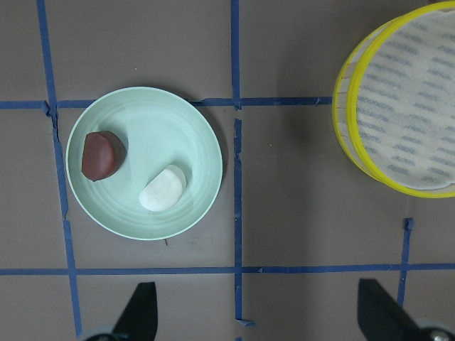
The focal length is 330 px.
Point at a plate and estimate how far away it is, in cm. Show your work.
Position in the image: (164, 121)
Edge pixels: (65, 163), (222, 163)
Size in the image = 222 − 65 = 157 px
Physical size ≈ 19.8 cm
Distance = focal length × physical size ÷ size in the image = 330 × 19.8 ÷ 157 = 41.6 cm
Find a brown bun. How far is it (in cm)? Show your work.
Position in the image: (102, 155)
Edge pixels: (102, 179), (106, 131)
Size in the image = √((106 − 102)² + (179 − 131)²) = 48 px
Physical size ≈ 6.0 cm
Distance = focal length × physical size ÷ size in the image = 330 × 6.0 ÷ 48 = 41.2 cm
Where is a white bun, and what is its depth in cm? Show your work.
Position in the image: (164, 187)
Edge pixels: (146, 208), (183, 174)
Size in the image = √((183 − 146)² + (208 − 174)²) = 50 px
Physical size ≈ 6.4 cm
Distance = focal length × physical size ÷ size in the image = 330 × 6.4 ÷ 50 = 42.2 cm
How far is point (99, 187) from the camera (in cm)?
44.4
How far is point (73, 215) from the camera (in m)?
0.461
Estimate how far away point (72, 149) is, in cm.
41.9
